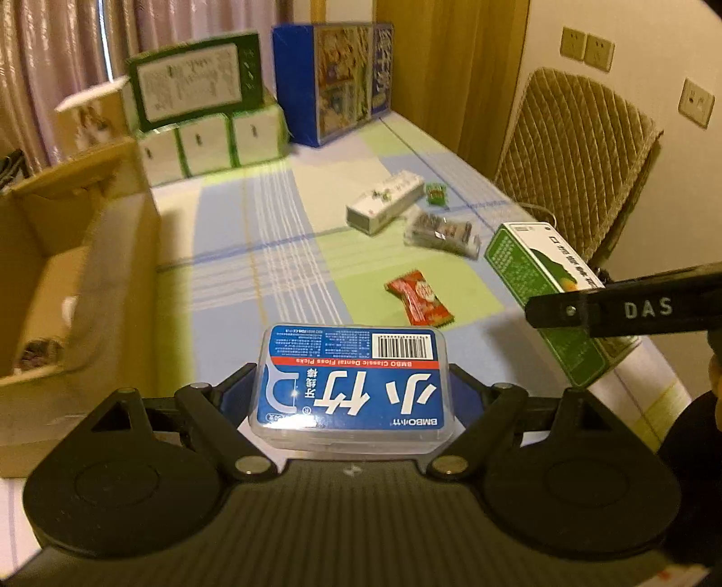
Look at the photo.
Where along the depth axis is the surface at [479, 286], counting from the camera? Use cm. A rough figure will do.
34 cm.
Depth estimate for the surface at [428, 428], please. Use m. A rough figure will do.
0.12 m.
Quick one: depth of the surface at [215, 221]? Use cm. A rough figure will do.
41 cm.
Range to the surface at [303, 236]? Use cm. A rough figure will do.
39 cm.
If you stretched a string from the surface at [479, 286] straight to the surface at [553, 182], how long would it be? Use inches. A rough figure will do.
26 in.
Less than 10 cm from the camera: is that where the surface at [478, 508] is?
Yes.
